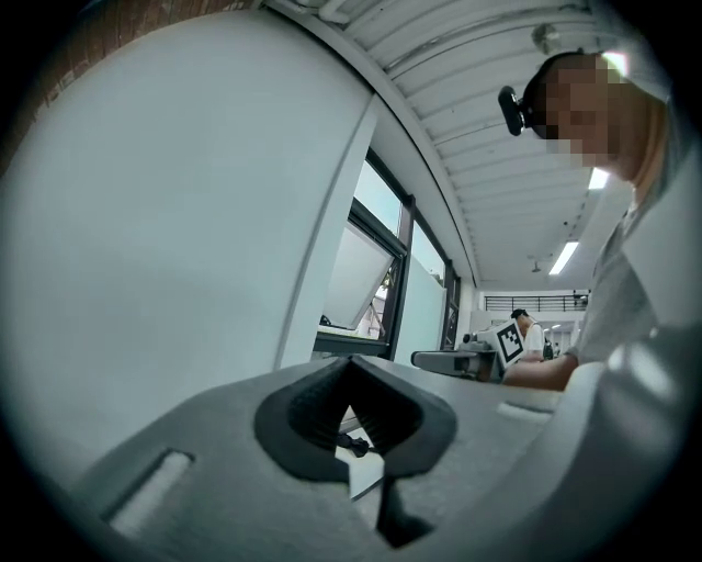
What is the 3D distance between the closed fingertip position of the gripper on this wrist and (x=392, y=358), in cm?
129.4

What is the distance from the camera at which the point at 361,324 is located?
1422 mm

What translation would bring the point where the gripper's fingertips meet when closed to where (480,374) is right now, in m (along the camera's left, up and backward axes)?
(-0.194, -0.100, -0.090)

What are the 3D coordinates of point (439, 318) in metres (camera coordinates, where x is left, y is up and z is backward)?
(-1.362, -0.648, -2.387)

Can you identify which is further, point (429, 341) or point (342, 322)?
point (429, 341)

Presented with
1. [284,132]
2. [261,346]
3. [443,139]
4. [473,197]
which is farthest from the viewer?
[473,197]

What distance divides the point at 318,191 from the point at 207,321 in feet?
1.632

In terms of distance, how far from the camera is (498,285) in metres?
3.574

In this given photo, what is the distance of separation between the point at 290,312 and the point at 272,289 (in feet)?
0.265

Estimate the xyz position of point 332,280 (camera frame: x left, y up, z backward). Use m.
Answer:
(0.140, -0.019, -1.165)

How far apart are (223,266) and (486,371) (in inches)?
21.72

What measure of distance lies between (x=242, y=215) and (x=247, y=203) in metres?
0.036

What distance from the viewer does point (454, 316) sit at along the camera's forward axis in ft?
10.096

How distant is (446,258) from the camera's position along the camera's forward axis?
107.59 inches

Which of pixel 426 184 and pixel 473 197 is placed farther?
pixel 473 197

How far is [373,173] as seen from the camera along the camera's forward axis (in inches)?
54.05

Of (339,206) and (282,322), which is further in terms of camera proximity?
(339,206)

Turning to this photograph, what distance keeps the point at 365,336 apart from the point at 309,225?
3.648ft

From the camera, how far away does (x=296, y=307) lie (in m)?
0.438

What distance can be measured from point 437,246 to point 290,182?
2.453 meters

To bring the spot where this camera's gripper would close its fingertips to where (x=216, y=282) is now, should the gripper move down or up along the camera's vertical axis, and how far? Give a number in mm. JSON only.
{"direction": "up", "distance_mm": 42}

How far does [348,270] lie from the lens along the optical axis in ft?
4.047

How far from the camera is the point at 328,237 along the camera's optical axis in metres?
0.523

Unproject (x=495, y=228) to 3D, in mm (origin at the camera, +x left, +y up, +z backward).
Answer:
(-2219, 762, -2049)

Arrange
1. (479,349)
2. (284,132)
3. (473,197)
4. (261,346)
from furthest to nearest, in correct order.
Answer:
(473,197)
(284,132)
(261,346)
(479,349)

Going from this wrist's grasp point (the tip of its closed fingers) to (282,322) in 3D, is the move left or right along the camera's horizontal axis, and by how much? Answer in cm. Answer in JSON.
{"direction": "left", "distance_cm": 20.0}

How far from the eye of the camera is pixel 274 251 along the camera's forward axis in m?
0.417
